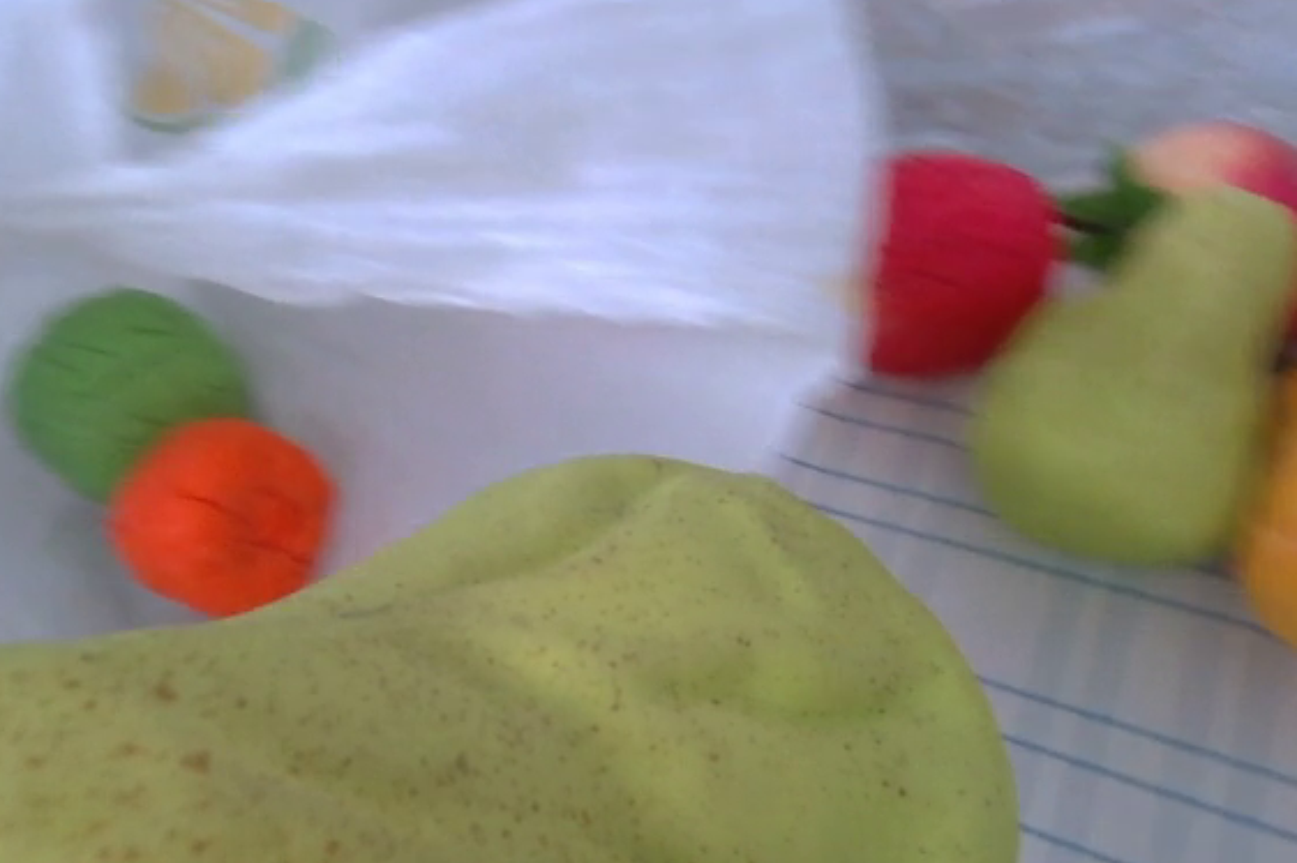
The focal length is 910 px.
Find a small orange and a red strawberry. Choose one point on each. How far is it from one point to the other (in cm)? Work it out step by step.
Small orange: at (225, 518), depth ~ 25.6 cm
Red strawberry: at (963, 264), depth ~ 23.1 cm
Gap across the image ~ 21.0 cm
Depth gap = 25.6 - 23.1 = 2.5 cm
Total distance = sqrt(gap across the image**2 + depth gap**2) = sqrt(21.0**2 + 2.5**2) = 21.1 cm
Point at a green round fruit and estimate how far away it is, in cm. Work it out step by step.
Position in the image: (123, 381)
Opposite edges: (24, 443), (211, 328)
Size in the image = sqrt((211 - 24)**2 + (443 - 328)**2) = 220 px
Real size ~ 6.9 cm
Depth = focal length * real size / size in the image = 910 * 6.9 / 220 = 28.5 cm
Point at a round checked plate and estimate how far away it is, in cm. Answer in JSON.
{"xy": [1159, 730], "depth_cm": 21.1}
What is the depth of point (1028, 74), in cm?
33.5
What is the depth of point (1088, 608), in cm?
23.0
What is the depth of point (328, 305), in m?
0.36
